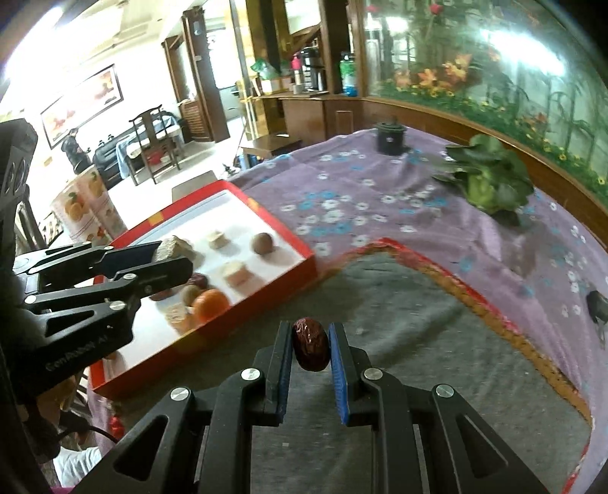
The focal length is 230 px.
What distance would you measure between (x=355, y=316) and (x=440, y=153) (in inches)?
18.36

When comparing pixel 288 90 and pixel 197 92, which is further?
pixel 197 92

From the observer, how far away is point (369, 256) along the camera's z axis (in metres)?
0.237

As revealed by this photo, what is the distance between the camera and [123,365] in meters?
0.173

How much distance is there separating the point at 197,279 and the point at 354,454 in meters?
0.209

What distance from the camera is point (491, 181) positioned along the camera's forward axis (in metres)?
0.239

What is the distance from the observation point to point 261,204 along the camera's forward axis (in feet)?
1.117

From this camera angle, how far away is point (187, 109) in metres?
3.020

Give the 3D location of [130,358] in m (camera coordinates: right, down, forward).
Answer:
(-0.182, 0.092, 0.178)

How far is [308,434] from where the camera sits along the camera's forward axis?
0.136 metres

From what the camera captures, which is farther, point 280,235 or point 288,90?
point 288,90

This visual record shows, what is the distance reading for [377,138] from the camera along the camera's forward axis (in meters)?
0.422

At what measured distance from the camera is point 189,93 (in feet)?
9.314

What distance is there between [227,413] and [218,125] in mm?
3919

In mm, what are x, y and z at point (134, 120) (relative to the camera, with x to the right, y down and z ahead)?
(-1990, -1732, 1729)

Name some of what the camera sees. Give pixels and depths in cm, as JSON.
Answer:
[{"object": "tray", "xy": [273, 294], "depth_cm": 20.1}, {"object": "dark red date", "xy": [310, 349], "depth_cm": 11.0}, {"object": "grey felt mat", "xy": [418, 323], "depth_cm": 18.1}]

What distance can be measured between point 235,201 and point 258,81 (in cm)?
183.7

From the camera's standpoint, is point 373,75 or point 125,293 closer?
point 125,293
